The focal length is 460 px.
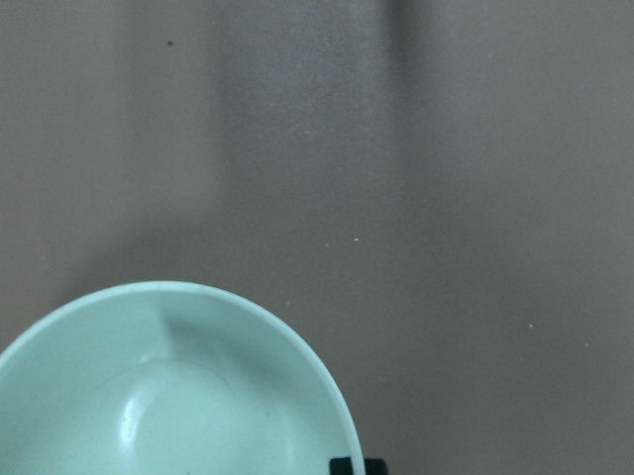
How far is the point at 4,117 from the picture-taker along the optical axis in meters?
0.213

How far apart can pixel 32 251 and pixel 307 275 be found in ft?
0.409

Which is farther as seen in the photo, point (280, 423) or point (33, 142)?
point (33, 142)

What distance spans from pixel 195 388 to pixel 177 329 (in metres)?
0.027

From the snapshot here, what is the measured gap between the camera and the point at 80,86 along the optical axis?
8.40 inches

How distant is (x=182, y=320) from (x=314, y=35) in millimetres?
141

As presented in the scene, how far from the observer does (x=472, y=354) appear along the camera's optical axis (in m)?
0.195

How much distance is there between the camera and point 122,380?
7.28 inches

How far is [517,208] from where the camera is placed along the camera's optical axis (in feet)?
0.660

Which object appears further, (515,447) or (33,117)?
(33,117)

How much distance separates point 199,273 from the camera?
202 millimetres

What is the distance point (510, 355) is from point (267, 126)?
146 mm

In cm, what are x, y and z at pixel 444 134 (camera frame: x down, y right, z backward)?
(-4.6, 5.7, -20.6)

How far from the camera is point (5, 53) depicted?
21.6 centimetres

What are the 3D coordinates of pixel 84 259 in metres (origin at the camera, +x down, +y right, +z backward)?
(0.011, -0.104, -0.205)

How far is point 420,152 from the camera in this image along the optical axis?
0.205m

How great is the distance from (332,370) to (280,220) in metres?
0.069

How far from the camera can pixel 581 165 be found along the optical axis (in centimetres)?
20.2

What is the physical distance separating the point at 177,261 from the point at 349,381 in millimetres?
91

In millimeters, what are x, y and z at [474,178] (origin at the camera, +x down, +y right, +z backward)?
(-26, 69, -203)

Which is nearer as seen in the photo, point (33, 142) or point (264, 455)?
point (264, 455)
